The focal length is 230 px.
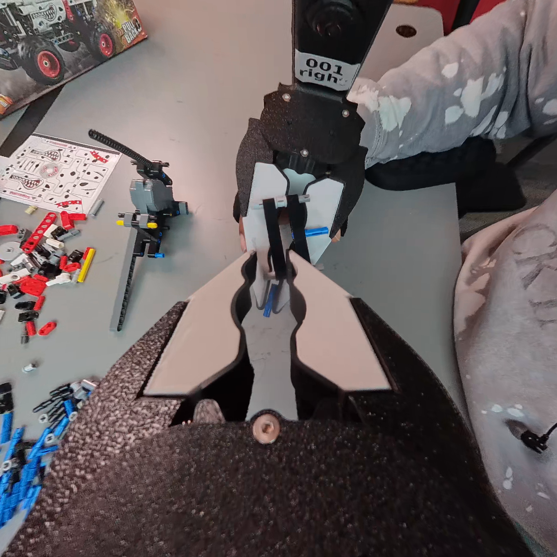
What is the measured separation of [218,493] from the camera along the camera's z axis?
4.3cm

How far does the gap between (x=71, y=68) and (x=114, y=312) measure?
1.273 ft

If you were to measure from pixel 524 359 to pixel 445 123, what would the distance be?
238 mm

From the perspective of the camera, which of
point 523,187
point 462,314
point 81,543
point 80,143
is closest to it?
point 81,543

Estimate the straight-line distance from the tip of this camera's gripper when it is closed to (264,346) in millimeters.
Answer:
122

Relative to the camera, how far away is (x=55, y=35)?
12.42 inches

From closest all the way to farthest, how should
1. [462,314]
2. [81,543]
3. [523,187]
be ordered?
1. [81,543]
2. [462,314]
3. [523,187]

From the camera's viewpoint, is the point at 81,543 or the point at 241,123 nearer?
the point at 81,543

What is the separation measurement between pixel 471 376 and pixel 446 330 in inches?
2.02

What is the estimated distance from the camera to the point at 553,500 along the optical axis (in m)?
0.17

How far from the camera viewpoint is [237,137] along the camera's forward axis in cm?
32.8

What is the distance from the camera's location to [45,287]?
0.25 m

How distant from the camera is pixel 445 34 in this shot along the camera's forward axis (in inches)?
26.41

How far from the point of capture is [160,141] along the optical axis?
12.78 inches

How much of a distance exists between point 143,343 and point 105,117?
0.42 meters

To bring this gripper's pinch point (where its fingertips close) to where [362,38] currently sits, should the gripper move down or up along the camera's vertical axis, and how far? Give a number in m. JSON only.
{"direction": "up", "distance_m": 0.105}

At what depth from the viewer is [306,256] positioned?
152mm

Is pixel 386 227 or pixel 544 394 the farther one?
pixel 386 227

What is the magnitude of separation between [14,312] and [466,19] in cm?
110.4

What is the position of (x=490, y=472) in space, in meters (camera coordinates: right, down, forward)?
(0.183, 0.167, 0.201)

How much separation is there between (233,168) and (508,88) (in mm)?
305

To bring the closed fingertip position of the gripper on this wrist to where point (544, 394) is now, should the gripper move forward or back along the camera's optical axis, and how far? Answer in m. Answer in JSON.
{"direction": "forward", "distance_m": 0.025}

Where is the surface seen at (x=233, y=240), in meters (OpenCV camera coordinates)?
(-0.053, -0.045, 0.278)

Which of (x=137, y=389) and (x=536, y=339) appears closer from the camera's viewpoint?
(x=137, y=389)

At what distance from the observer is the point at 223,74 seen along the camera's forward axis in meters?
0.37

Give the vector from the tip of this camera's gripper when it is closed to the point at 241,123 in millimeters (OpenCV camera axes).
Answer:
(-53, -209, 184)

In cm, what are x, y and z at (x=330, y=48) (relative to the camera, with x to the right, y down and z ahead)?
(2.8, -12.5, 12.7)
